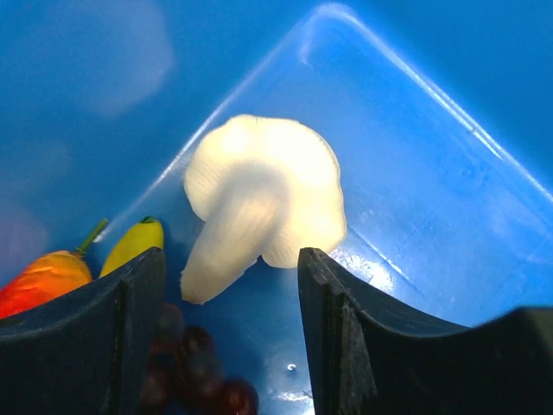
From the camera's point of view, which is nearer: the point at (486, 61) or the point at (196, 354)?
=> The point at (196, 354)
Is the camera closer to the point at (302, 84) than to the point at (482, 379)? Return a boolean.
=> False
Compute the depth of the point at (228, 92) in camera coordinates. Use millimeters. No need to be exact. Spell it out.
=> One hundred eighty-nine millimetres
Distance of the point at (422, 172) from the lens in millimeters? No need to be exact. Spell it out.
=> Two hundred one millimetres
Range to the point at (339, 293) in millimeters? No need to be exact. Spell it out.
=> Ninety-four millimetres
